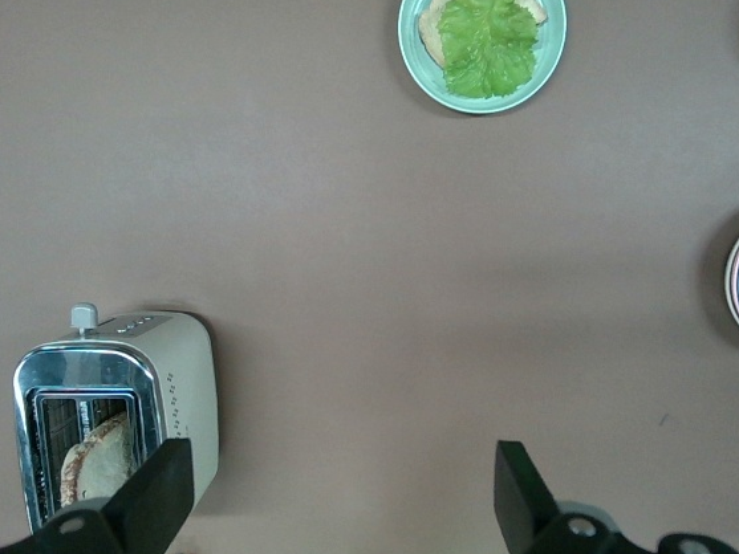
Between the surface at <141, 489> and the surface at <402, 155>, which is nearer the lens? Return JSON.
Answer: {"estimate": "surface at <141, 489>"}
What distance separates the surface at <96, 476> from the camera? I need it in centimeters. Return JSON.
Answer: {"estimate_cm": 49.7}
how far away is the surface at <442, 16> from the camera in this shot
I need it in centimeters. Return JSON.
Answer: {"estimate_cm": 58.6}
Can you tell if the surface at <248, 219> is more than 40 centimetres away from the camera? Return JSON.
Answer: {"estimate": true}
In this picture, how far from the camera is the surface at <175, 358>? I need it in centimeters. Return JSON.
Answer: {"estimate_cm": 56.7}
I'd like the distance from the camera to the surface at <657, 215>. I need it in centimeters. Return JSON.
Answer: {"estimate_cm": 64.5}
